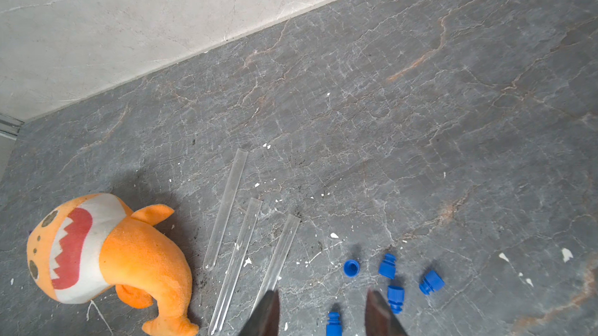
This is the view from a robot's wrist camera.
- With 10 cm more along my pointing direction, would I still be short of the thin tube at (241, 154)?
= yes
- How much left-right adjustment before the fingers are lined up with the blue stopper at (432, 283)? Use cm.
= 9.7 to the right
- Say whether the orange shark plush at (97, 246) is less than 20 cm from the pincer tips.
= no
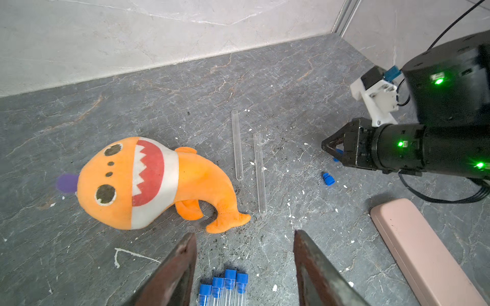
- With 3 cm more along my pointing direction, would I still be short of the pink case at (439, 283)?
= yes
- How much left-right adjustment before the fingers are lined up with the pink case at (439, 283)? Use cm.
= 26.7 to the right
- Say whether the blue stopper at (329, 180) is less than 10 cm from the pincer tips.
= no
